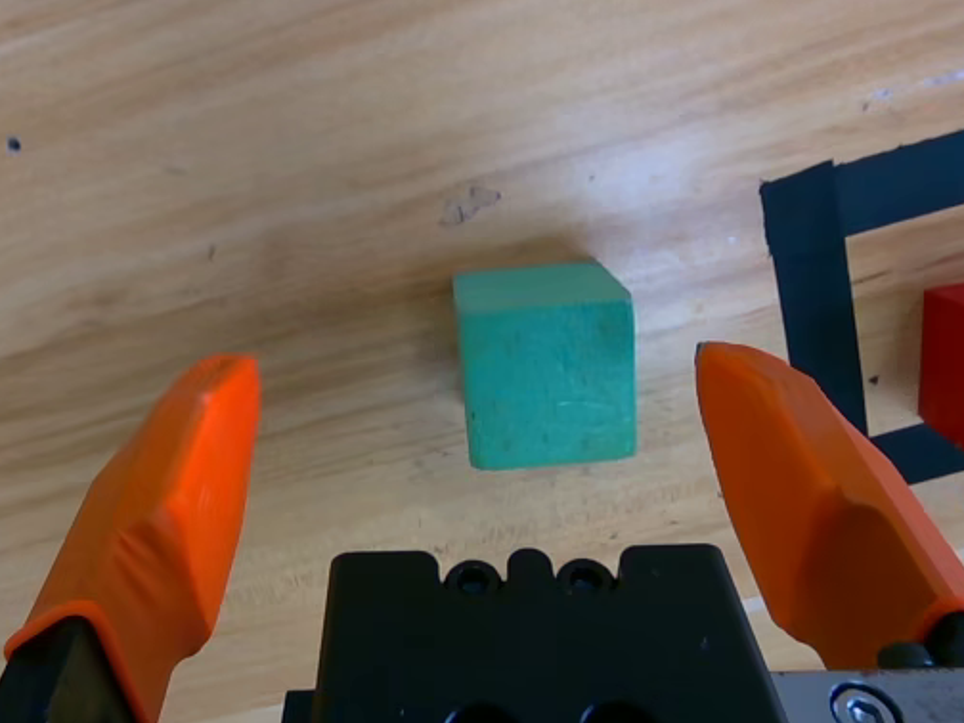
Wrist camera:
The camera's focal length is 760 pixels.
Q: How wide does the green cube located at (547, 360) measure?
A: 3.9cm wide.
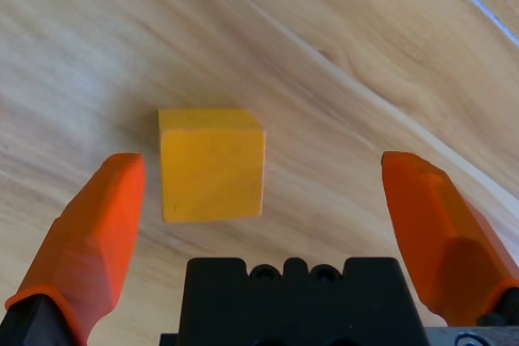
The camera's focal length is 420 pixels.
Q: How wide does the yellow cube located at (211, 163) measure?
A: 4.0cm wide.
